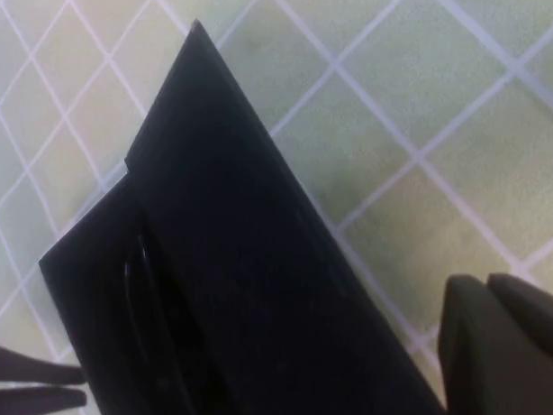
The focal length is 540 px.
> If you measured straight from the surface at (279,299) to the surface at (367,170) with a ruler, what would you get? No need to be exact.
3 inches
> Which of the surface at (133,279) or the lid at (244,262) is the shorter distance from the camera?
the lid at (244,262)
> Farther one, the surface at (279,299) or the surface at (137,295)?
the surface at (137,295)
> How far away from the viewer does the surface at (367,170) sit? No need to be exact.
8 inches
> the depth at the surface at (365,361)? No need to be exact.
6 inches
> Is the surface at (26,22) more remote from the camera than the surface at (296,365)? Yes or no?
yes
